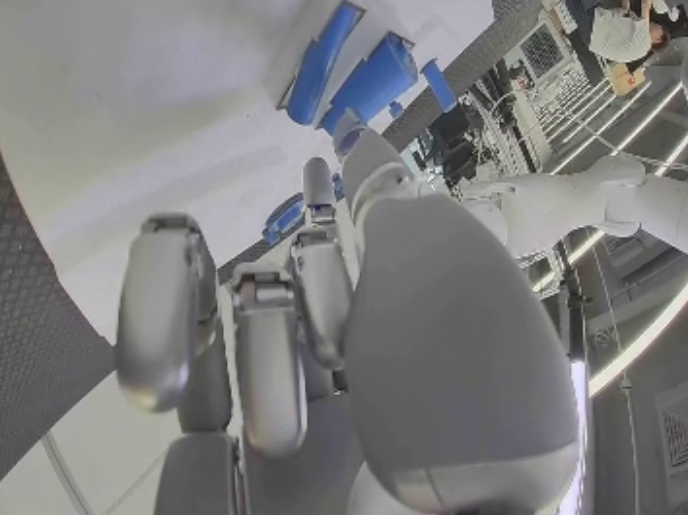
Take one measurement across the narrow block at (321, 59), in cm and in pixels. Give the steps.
Actual size ≈ 5.5 cm
Endpoints: (293, 121), (348, 3)
Size in the image = sqrt((348 - 293)^2 + (121 - 3)^2) = 130 px
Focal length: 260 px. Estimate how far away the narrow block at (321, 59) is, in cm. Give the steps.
Distance from the camera = focal length * actual size / size in the image = 260 * 5.5 / 130 = 11.0 cm
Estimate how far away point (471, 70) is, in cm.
44.4
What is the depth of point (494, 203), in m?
0.379
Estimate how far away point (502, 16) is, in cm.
27.7
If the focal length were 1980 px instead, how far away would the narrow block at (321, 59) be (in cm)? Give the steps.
Distance from the camera = focal length * actual size / size in the image = 1980 * 5.5 / 130 = 83.8 cm
